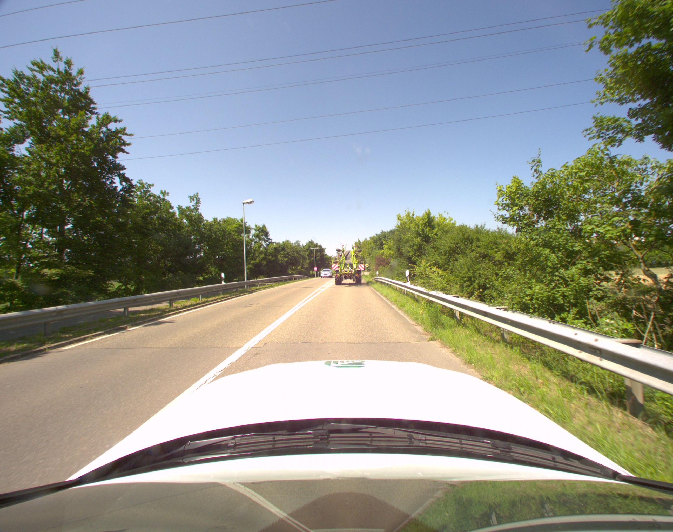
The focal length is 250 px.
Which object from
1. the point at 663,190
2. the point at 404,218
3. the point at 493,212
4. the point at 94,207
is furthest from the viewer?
the point at 404,218

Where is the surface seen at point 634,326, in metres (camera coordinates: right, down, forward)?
(5.74, 1.19, 4.92)

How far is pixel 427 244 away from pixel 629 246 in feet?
28.2

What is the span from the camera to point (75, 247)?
12.3 meters

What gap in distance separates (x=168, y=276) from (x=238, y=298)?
8.13 meters

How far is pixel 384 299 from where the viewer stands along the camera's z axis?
438 inches

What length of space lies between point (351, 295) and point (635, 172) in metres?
10.6

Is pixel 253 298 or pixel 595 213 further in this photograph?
pixel 253 298

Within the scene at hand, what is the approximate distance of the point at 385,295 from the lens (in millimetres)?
12575

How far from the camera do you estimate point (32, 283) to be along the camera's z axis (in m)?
10.2

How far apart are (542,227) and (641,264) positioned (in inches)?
84.0

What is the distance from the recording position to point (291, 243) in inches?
2351

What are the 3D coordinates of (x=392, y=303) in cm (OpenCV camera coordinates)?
(200, 151, 982)

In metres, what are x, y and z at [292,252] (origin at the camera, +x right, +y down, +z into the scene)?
(-10.87, -2.60, 56.27)

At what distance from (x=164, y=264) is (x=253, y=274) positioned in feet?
54.8

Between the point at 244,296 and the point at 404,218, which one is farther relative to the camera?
the point at 404,218

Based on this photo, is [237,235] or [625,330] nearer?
[625,330]

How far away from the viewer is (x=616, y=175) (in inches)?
240

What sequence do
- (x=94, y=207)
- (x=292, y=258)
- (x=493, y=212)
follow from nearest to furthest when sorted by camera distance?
1. (x=493, y=212)
2. (x=94, y=207)
3. (x=292, y=258)

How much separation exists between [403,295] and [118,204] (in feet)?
51.5

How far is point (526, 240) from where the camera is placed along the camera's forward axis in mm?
5661

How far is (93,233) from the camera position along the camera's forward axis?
12052mm

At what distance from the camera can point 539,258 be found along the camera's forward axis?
564cm
